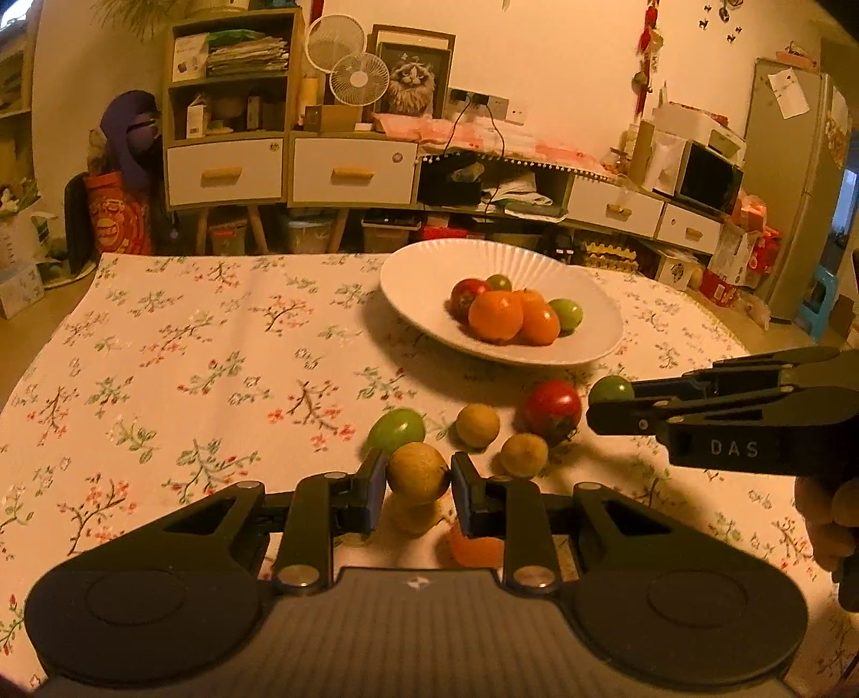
What distance is there between the smooth orange tomato at pixel 496,318 and the yellow fruit at pixel 478,422?

Around 3.8 inches.

0.4 inches of clearance, enough for the yellow fruit at pixel 478,422?

No.

width of the smooth orange tomato at pixel 496,318?

Around 1.7 inches.

what's the real distance the red tomato at pixel 553,408 to the white plate at pixel 419,277

Around 7.1 inches.

